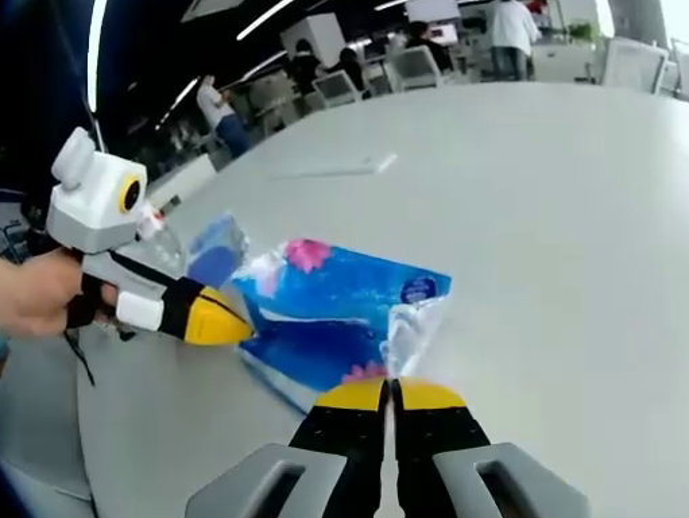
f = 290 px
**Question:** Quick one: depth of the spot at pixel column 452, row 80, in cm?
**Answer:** 216.5 centimetres

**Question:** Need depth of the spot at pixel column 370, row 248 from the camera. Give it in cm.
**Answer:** 25.1 centimetres

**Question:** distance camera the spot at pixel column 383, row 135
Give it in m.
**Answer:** 0.503 metres

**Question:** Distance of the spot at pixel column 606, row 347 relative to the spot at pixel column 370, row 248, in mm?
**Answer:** 200 millimetres

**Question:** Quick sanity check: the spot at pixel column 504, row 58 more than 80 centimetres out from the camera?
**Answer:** yes

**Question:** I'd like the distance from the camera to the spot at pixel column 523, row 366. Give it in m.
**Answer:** 0.122 metres

